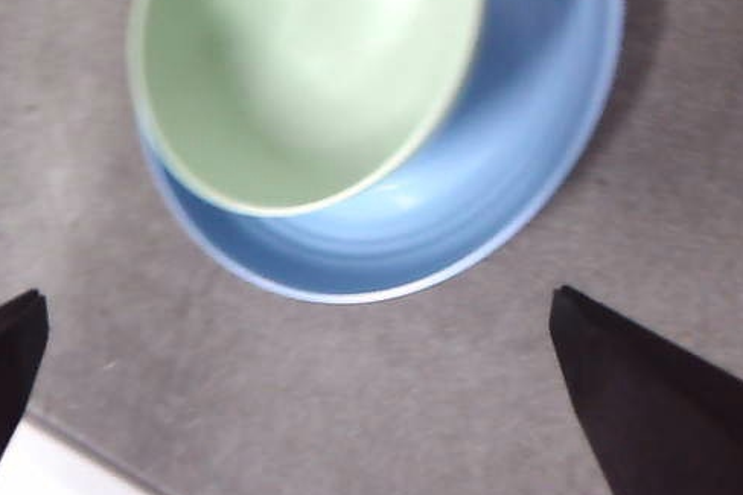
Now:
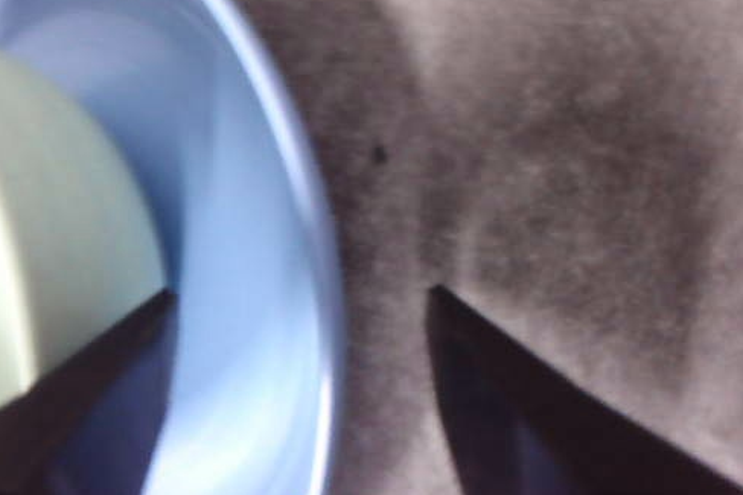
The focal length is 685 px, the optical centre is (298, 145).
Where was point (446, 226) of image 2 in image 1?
out of view
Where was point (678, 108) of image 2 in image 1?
out of view
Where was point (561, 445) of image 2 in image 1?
on the gripper
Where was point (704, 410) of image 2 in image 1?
out of view
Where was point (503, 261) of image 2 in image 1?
[701, 14]
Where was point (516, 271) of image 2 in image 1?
[710, 19]
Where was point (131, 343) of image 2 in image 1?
on the gripper
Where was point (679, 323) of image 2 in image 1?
out of view
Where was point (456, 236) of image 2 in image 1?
[670, 4]
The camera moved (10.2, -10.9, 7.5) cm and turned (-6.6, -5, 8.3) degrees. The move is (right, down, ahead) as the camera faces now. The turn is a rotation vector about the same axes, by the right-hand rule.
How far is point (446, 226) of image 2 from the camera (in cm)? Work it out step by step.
Match in image 1: out of view, so can't triangulate
Depth by eye ≈ 13.7 cm
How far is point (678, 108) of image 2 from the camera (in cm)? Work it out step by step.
Match in image 1: out of view, so can't triangulate
Depth by eye ≈ 11.2 cm
